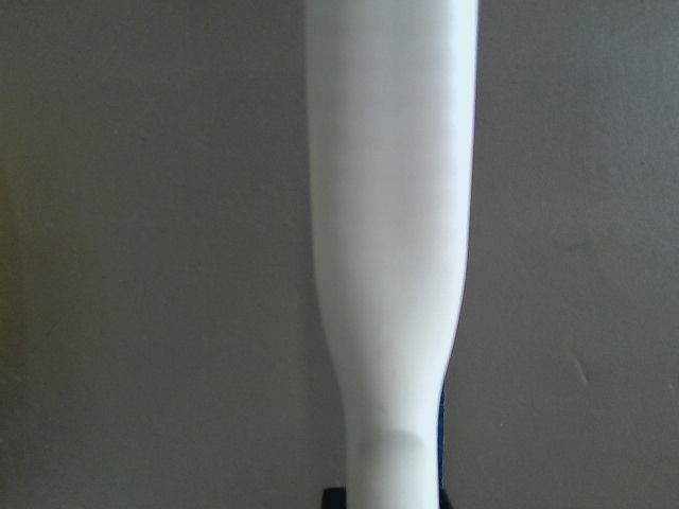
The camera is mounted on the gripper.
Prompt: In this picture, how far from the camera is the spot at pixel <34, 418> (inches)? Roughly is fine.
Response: approx. 12 inches

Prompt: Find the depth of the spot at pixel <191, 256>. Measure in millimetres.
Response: approx. 279 millimetres

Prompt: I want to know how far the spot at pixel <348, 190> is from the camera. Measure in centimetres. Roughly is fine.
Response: approx. 11 centimetres

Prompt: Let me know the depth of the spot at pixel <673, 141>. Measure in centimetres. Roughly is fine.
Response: approx. 24 centimetres

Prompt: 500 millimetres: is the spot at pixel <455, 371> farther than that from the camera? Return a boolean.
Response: false

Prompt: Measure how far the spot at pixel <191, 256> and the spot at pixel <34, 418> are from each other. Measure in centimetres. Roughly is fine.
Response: approx. 15 centimetres

